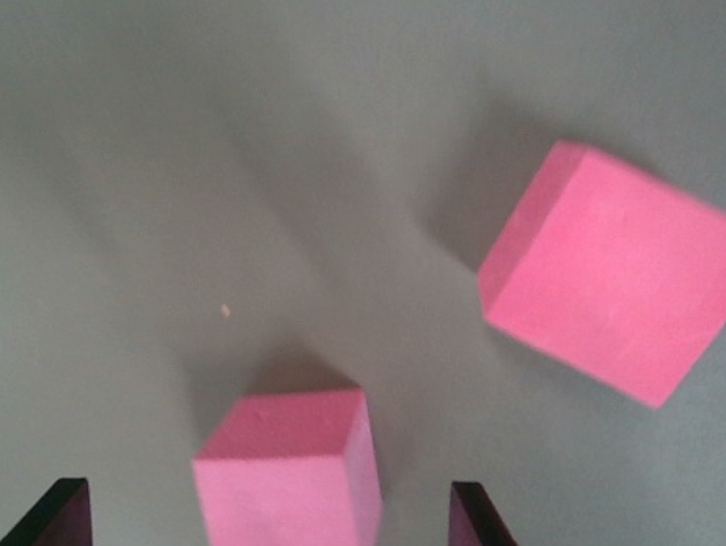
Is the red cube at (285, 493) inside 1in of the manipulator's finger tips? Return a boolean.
False
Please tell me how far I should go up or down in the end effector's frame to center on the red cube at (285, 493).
0.8in down
